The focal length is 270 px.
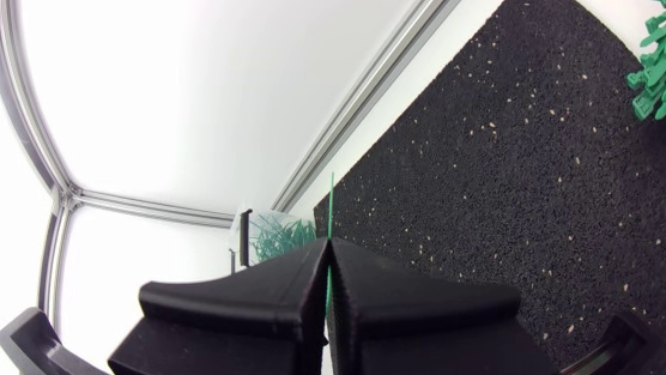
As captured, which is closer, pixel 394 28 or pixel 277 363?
pixel 277 363

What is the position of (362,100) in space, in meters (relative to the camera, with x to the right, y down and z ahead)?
(0.052, -0.154, 0.463)

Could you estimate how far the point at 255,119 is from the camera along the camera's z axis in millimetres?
528

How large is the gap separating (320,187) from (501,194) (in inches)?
17.47

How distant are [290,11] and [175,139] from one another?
1.260 ft

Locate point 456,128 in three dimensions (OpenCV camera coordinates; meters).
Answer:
(0.144, -0.067, 0.288)

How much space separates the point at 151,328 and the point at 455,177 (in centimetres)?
30.1

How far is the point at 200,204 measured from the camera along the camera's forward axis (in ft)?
2.62

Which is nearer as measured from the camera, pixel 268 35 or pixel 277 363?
pixel 277 363

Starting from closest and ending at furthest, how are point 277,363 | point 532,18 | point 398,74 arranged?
point 277,363, point 532,18, point 398,74

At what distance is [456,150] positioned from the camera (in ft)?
0.94

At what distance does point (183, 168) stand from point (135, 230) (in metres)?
0.33

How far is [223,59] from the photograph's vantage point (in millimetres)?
391

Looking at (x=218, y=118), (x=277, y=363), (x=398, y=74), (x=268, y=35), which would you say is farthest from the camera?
(x=218, y=118)

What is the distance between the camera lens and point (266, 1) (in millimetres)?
319

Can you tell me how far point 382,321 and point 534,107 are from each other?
0.843ft

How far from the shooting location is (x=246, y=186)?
2.428ft

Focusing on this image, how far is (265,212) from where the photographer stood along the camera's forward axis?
567mm

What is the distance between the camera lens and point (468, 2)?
0.912 feet

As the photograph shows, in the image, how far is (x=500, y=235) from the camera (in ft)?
0.74

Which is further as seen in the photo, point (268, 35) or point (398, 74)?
point (398, 74)

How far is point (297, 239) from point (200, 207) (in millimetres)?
427

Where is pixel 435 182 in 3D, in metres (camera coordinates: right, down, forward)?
(0.123, -0.005, 0.311)
